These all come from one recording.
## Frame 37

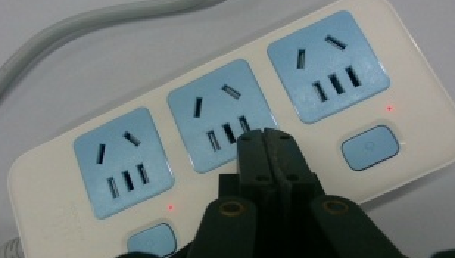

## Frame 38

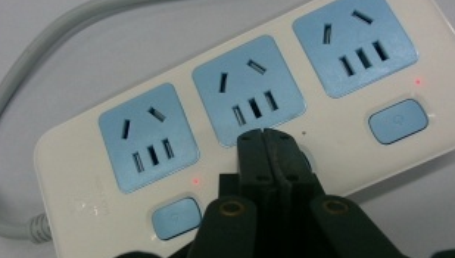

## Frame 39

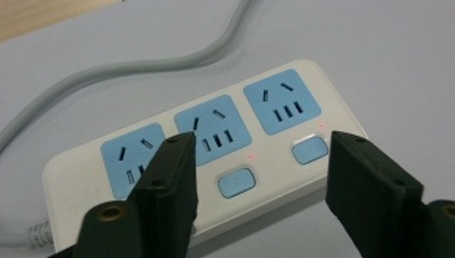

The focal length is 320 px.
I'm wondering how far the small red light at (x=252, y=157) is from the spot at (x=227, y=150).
0.013 m.

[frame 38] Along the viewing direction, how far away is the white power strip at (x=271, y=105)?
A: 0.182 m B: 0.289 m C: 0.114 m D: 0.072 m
C

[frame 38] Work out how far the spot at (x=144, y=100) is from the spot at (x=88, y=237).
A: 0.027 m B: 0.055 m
B

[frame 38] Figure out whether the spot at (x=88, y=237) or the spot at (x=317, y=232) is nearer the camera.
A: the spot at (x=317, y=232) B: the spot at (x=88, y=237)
A

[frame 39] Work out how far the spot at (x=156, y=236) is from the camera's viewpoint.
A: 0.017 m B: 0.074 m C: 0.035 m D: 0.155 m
B

